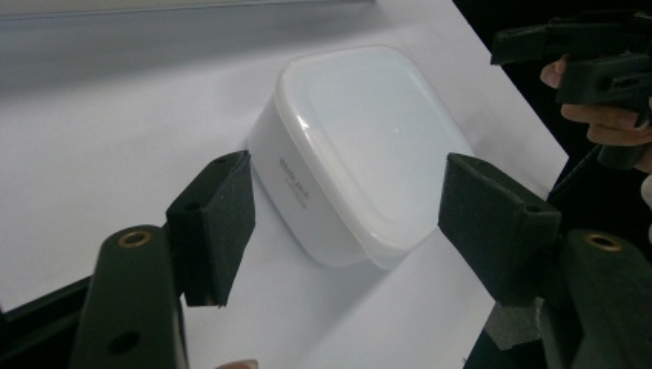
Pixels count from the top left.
Along the camera's viewing axis, the surface at (379, 314) is 21.0 cm out.
Of the two, the surface at (366, 206) and the surface at (209, 125), the farther is the surface at (209, 125).
The estimated depth of the surface at (560, 51) from the camera is 25.4 cm.
The depth of the surface at (371, 237) is 15.1 cm.
The surface at (314, 279) is at a depth of 19.6 cm.
A string stretched from the surface at (366, 206) to the surface at (209, 125) would measure 10.9 cm.
Judging by eye, the surface at (208, 237) is 7.4 cm from the camera.
As the crow flies, the surface at (208, 237) to the surface at (371, 237) is 9.1 cm.
